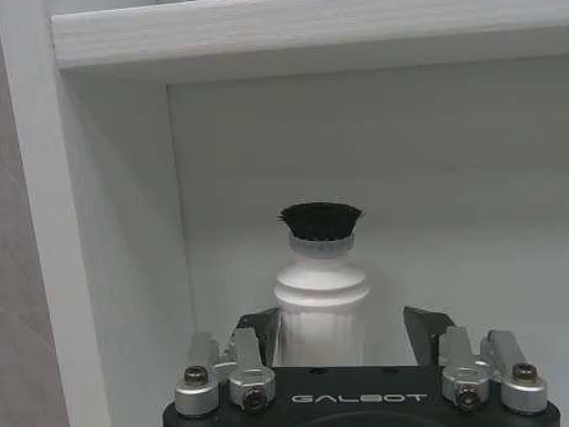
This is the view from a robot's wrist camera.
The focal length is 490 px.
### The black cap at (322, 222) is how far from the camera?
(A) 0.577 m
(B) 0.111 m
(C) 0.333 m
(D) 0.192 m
(D)

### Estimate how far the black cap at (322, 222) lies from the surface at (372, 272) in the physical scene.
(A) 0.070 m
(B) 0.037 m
(A)

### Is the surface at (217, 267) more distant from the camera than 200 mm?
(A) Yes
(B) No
(A)

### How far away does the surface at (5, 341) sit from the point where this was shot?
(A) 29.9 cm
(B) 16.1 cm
(A)

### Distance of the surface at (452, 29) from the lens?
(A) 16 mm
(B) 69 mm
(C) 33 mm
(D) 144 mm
(D)

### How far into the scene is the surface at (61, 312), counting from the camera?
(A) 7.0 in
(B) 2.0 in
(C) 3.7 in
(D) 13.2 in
(A)

